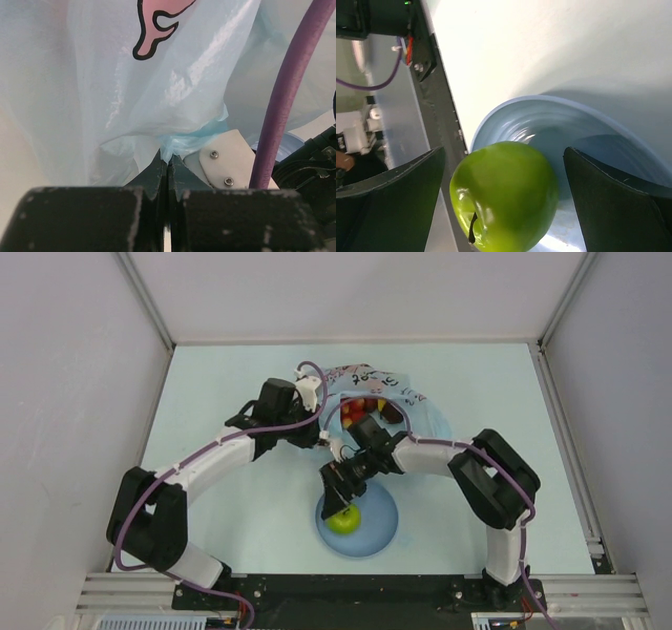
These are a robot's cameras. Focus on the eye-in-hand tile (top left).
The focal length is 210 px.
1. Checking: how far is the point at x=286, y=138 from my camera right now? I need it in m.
0.288
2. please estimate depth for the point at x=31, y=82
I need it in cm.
21.7
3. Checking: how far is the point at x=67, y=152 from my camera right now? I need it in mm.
241
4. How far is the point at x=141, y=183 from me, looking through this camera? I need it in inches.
3.3
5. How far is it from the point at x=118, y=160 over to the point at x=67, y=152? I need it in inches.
2.4
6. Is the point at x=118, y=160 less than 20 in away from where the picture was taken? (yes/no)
yes
